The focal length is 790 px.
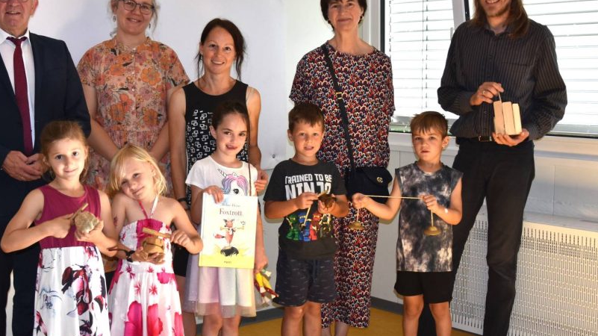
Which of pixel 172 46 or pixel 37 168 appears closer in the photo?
pixel 37 168

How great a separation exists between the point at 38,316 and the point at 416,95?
314 cm

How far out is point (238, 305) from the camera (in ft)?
10.7

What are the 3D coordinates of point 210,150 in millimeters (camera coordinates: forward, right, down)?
(3452, -385, -77)

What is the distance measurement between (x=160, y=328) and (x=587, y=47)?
8.75 ft

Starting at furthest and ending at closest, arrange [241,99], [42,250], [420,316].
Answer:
[420,316] > [241,99] > [42,250]

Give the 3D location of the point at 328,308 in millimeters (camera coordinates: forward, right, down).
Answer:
(3904, 143, 694)

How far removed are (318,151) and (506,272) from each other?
1.10 meters

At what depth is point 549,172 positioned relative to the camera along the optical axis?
14.1 feet

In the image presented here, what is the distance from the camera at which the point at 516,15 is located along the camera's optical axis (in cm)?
379

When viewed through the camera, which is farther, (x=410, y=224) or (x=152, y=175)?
(x=410, y=224)

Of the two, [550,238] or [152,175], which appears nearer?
[152,175]

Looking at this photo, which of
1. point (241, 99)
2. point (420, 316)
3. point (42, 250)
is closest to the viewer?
point (42, 250)

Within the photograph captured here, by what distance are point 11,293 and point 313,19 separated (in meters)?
2.47

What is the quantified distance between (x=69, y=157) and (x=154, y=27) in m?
1.53

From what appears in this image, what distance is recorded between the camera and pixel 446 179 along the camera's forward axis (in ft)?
12.1

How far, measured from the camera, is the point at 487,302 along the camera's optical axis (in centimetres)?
402

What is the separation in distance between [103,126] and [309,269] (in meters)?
1.14

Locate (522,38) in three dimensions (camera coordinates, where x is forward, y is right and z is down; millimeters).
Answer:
(3775, 1037, -602)

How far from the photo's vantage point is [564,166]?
167 inches

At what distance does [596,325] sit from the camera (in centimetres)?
383

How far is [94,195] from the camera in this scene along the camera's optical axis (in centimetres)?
291

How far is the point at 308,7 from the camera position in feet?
16.4
